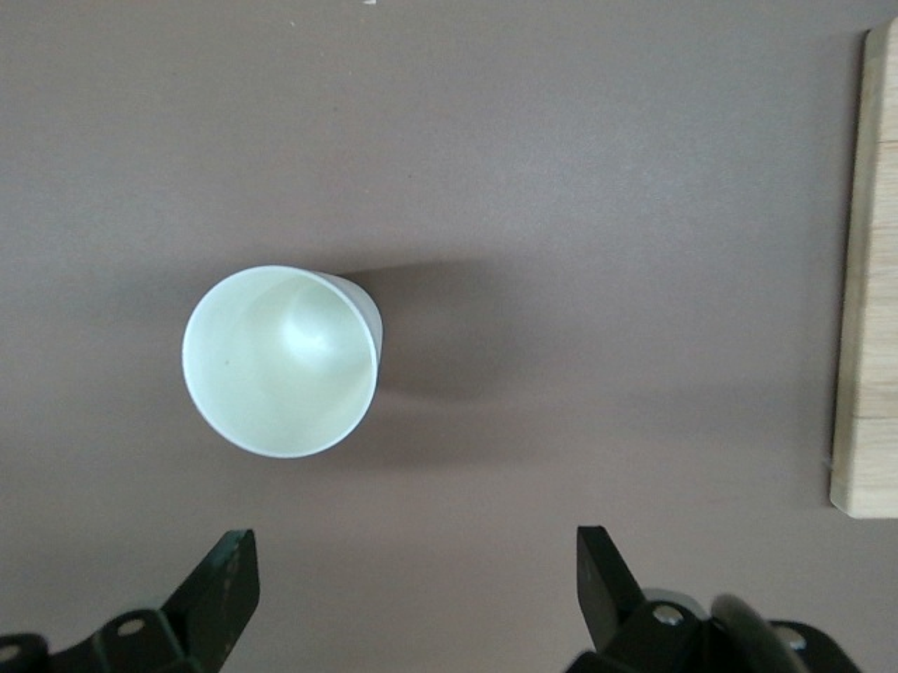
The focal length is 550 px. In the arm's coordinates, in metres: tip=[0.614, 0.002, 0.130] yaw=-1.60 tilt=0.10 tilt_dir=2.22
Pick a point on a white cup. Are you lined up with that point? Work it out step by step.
White cup: at (282, 340)
Going straight down, the gripper lands at: (448, 404)
Gap right in the image ≈ -0.087 m
Gap up in the image ≈ 0.037 m
Image right, in the arm's axes = (cos(yaw), sin(yaw)) = (cos(-1.60), sin(-1.60)) = (-0.029, -1.000)
Image up, in the arm's axes = (-sin(yaw), cos(yaw)) = (1.000, -0.029)
Move = gap right * image right + gap up * image up = -0.087 * (-0.029, -1.000) + 0.037 * (1.000, -0.029) = (0.040, 0.086) m
Goal = tip + move = (0.614, 0.002) + (0.040, 0.086) = (0.654, 0.088) m
Distance to move = sqrt(0.040^2 + 0.086^2) = 0.095 m
Lined up (within 0.02 m)? 0.095 >= 0.02, so no
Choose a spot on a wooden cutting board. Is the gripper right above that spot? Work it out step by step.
Wooden cutting board: at (865, 442)
Going straight down, the gripper lands at: (448, 404)
Gap right in the image ≈ 0.218 m
Gap up in the image ≈ -0.017 m
Image right, in the arm's axes = (cos(yaw), sin(yaw)) = (cos(-1.60), sin(-1.60)) = (-0.029, -1.000)
Image up, in the arm's axes = (-sin(yaw), cos(yaw)) = (1.000, -0.029)
Move = gap right * image right + gap up * image up = 0.218 * (-0.029, -1.000) + (-0.017) * (1.000, -0.029) = (-0.023, -0.218) m
Goal = tip + move = (0.614, 0.002) + (-0.023, -0.218) = (0.591, -0.216) m
Distance to move = sqrt((-0.023)^2 + (-0.218)^2) = 0.219 m
Lined up (within 0.02 m)? 0.219 >= 0.02, so no
